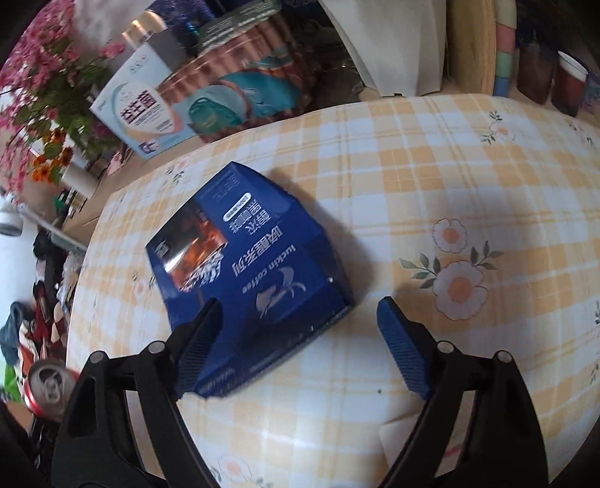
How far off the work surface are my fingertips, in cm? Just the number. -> 2.2
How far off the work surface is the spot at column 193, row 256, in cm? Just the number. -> 2.1
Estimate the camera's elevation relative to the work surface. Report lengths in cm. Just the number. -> 14.6
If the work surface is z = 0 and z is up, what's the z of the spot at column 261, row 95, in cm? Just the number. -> 3.5
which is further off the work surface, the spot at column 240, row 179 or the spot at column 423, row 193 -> spot at column 240, row 179
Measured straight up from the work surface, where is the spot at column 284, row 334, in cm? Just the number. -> 3.6
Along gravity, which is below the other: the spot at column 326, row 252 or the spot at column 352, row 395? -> spot at column 352, row 395
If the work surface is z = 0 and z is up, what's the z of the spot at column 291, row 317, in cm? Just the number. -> 4.1
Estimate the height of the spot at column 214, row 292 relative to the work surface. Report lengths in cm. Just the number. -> 1.5
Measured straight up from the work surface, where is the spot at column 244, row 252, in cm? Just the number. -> 1.8
